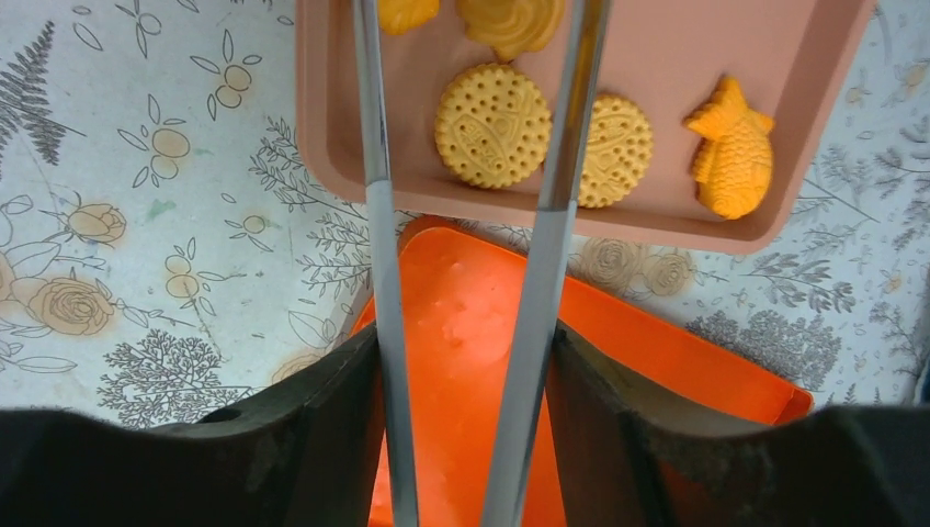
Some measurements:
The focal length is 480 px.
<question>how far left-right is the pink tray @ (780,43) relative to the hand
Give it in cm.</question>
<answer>right 14 cm</answer>
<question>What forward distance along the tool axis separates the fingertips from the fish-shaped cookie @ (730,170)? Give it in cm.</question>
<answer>9 cm</answer>
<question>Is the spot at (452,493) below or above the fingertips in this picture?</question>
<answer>below</answer>
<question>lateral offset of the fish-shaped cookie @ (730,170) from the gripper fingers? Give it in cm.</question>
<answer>right 12 cm</answer>
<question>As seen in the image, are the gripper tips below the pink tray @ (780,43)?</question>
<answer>yes</answer>
